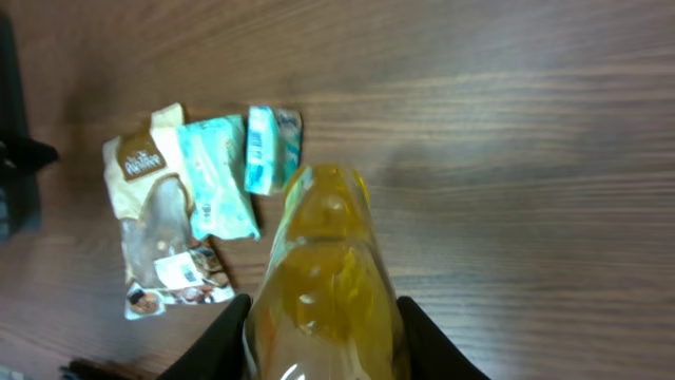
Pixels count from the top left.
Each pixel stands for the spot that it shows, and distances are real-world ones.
The point at (323, 129) and the point at (173, 82) sit about 19.7 cm from each other.
A string stretched from the point at (36, 111) to the point at (587, 305) would measure 70.7 cm.
Between the point at (587, 305) and the point at (173, 82), the one more in the foreground is the point at (587, 305).
Looking at the point at (323, 129) and the point at (561, 78), what sits nearer the lens is the point at (561, 78).
